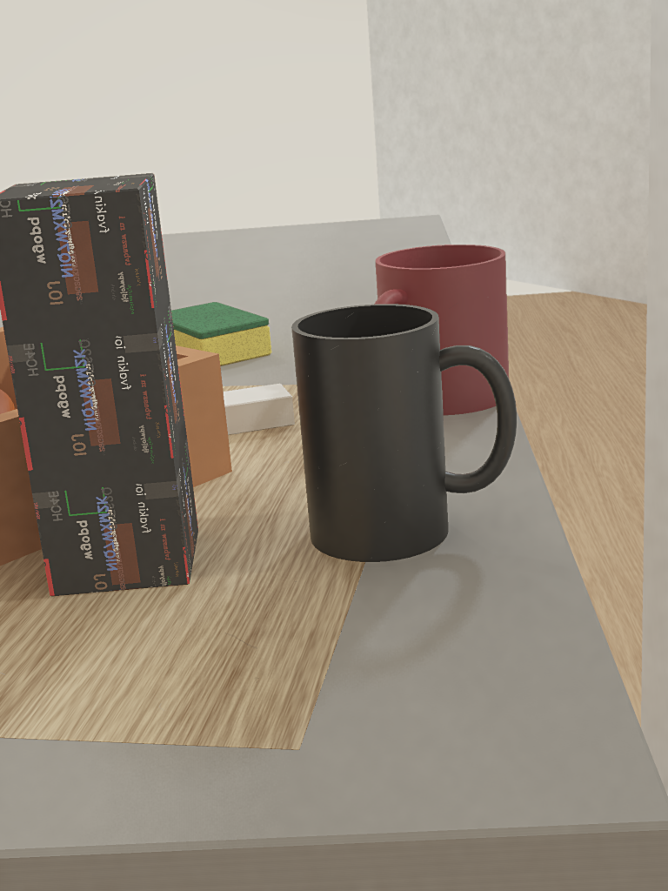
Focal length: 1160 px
> What's the depth to the spot at pixel (192, 300) in mm?
About 1210 millimeters.
> depth of the box at (97, 382)
Measure in mm.
About 529 millimeters.
> Report the point-to-point distance between the spot at pixel (427, 39) and the sponge at (223, 331). Measure in mm.
About 5012 millimeters.
